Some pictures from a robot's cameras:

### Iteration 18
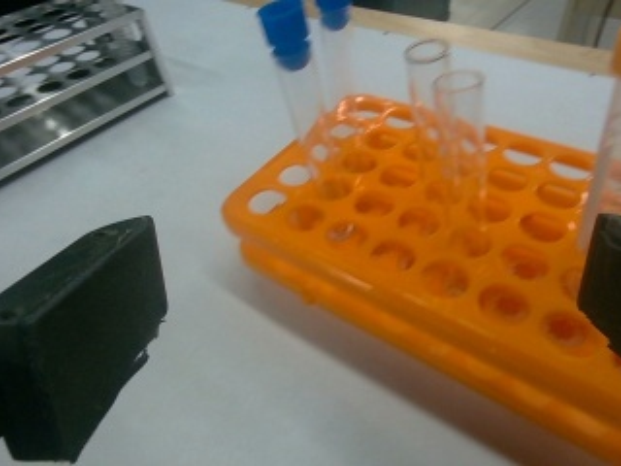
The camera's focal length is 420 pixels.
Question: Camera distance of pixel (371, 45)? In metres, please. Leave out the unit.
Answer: 0.417

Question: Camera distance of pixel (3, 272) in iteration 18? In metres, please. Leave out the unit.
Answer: 0.259

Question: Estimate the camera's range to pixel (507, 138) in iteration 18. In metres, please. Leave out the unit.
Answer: 0.210


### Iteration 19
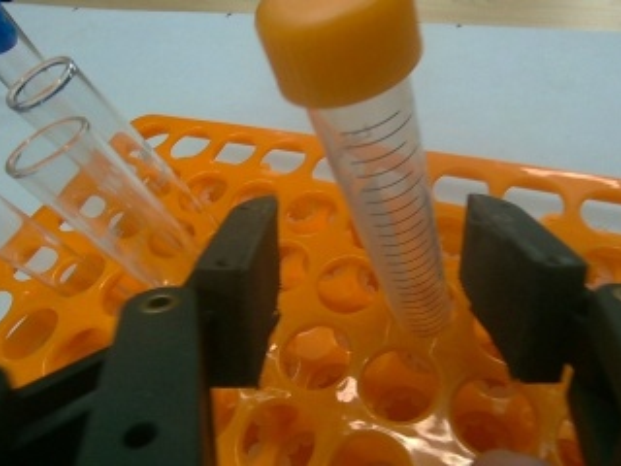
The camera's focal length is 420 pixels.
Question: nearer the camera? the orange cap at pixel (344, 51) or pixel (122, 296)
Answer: orange cap at pixel (344, 51)

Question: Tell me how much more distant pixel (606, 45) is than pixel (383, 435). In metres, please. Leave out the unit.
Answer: 0.149

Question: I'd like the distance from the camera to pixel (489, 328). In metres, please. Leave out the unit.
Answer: 0.082


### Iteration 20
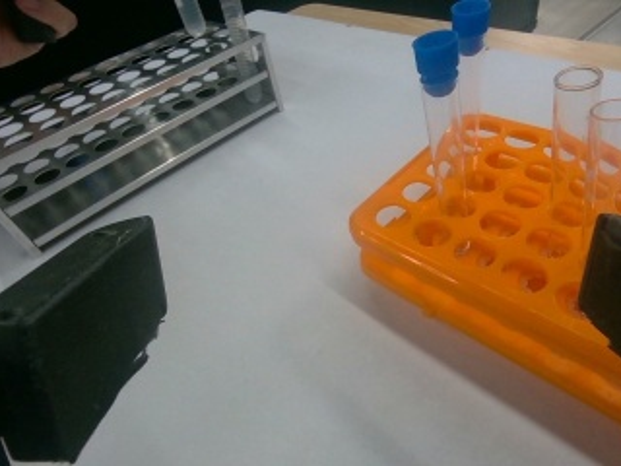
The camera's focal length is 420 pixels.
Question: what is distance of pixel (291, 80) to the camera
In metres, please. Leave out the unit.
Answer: 0.458

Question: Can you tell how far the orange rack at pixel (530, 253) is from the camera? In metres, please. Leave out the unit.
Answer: 0.172


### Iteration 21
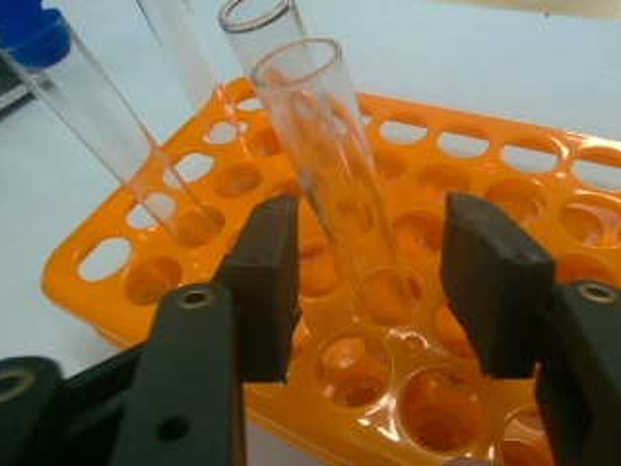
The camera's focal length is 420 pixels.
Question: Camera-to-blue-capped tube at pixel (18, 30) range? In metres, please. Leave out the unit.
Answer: 0.084

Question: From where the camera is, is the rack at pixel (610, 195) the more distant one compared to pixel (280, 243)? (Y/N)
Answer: Y

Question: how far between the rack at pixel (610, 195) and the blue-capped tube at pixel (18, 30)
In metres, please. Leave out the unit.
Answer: 0.153

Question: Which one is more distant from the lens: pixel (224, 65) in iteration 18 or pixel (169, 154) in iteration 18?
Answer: pixel (224, 65) in iteration 18

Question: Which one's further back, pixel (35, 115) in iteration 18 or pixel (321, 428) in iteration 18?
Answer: pixel (35, 115) in iteration 18

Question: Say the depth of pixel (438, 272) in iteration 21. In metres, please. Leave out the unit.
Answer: 0.115

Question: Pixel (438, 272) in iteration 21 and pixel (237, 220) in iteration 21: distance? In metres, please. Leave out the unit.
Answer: 0.066

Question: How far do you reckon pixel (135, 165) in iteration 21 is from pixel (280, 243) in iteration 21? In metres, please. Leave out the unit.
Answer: 0.055

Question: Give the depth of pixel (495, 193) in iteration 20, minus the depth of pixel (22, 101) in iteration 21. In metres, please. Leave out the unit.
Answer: -0.114

